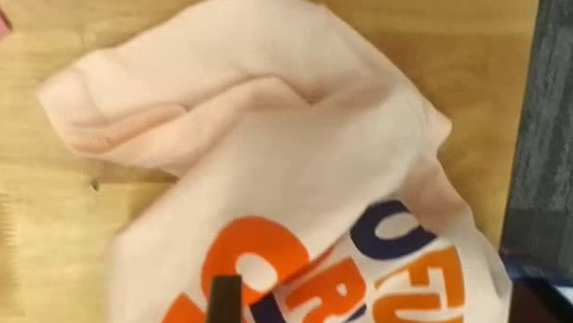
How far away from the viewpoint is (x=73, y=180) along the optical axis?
1.188ft

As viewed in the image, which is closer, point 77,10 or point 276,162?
point 276,162

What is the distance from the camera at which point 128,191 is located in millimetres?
369

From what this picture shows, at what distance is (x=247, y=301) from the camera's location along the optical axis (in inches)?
11.68

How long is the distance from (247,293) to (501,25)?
19.8cm

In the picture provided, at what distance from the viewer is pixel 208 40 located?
342mm

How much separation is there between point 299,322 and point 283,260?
2.9 centimetres

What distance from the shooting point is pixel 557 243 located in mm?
1576

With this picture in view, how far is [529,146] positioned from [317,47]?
1.243 meters

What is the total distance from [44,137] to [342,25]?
160 millimetres

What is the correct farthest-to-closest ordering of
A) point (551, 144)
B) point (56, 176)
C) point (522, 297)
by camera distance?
point (551, 144)
point (56, 176)
point (522, 297)

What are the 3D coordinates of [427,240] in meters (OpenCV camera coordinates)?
(0.063, 0.036, 0.315)

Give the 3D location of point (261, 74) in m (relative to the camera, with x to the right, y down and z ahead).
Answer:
(-0.013, -0.042, 0.347)

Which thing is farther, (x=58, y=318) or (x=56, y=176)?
(x=58, y=318)

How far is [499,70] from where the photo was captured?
1.261 feet

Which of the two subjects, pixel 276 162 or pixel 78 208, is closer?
pixel 276 162

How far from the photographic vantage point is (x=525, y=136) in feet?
4.848

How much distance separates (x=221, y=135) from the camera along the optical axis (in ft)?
1.110

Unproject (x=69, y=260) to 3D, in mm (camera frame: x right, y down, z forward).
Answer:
(-119, 54, 374)

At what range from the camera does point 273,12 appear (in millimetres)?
340

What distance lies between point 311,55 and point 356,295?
11.8 cm

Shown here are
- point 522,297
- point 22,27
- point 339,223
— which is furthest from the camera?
point 22,27

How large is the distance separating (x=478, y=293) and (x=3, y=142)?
245 mm
